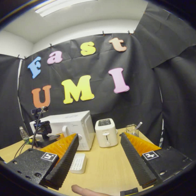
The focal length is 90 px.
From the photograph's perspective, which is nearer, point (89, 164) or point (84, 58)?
point (89, 164)

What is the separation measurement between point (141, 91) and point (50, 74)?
109.3 cm

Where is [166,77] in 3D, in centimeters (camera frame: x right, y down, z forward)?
(64.1, -22.5, 61.3)

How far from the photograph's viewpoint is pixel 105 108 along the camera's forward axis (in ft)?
2.906

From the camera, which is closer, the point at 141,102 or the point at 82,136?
the point at 82,136

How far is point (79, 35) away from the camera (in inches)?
40.16

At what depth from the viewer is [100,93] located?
90.5 cm

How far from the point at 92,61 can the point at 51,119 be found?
821mm

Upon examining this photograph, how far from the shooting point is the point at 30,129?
2.604 feet

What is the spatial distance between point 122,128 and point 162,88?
0.621 meters

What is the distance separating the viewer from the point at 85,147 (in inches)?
17.46

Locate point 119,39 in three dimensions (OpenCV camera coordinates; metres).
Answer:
(0.291, -0.903, 0.905)

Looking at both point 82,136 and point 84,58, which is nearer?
point 82,136

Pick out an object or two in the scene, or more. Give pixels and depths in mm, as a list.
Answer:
- white tray (78, 163): 288 mm
- oven (73, 127): 444 mm

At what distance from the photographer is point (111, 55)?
0.907 meters

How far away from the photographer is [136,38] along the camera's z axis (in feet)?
2.772

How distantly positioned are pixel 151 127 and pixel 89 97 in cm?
80.3

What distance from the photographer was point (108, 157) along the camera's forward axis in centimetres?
36.4
